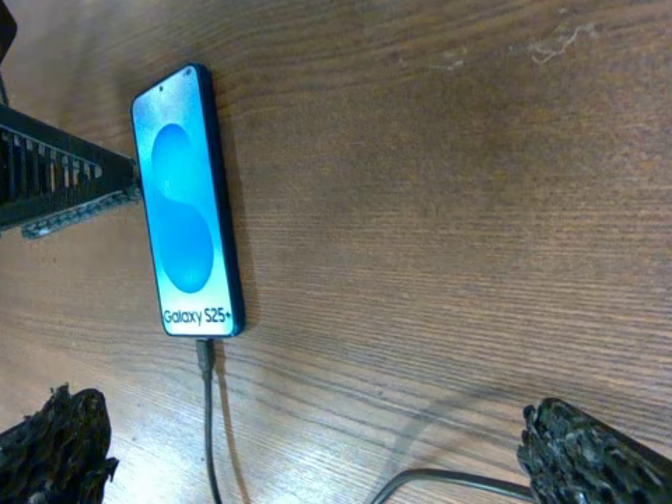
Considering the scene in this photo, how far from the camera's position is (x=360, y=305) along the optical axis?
217 mm

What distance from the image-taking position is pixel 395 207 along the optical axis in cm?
20.1

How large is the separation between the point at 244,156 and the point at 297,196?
0.045 metres

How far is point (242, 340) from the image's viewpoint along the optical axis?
0.266 metres

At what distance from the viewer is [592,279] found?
0.526 ft

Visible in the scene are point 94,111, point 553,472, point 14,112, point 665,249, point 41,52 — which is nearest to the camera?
point 553,472

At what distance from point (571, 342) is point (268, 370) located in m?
0.157

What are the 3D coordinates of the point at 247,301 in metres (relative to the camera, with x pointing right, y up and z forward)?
(-0.051, -0.029, 0.261)

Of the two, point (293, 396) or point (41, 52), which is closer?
point (293, 396)

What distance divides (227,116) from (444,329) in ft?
0.546

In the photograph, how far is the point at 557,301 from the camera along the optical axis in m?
0.167

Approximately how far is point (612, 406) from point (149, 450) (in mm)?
310

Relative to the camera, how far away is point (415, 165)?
7.65 inches

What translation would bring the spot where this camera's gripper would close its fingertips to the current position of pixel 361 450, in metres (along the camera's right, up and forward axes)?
(0.015, -0.063, 0.129)

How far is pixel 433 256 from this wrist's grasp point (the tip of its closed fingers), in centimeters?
11.3

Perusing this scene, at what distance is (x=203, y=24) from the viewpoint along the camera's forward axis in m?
0.262

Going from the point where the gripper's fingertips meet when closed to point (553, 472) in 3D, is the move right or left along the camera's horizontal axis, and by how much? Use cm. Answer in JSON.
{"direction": "right", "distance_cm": 4.5}

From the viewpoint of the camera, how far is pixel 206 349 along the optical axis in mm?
280

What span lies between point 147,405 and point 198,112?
216mm

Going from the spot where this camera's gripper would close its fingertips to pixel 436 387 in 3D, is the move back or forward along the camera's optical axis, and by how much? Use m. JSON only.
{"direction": "forward", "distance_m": 0.103}

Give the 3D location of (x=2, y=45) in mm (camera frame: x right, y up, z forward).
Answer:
(-190, 117, 250)

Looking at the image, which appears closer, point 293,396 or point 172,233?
point 293,396

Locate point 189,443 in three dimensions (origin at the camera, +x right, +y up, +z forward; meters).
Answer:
(-0.100, -0.130, 0.306)

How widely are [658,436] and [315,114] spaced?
187 mm

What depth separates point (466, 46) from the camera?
6.99 inches

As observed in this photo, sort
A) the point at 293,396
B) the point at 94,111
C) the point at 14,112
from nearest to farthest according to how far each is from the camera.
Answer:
1. the point at 14,112
2. the point at 293,396
3. the point at 94,111

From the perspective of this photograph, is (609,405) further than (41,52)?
No
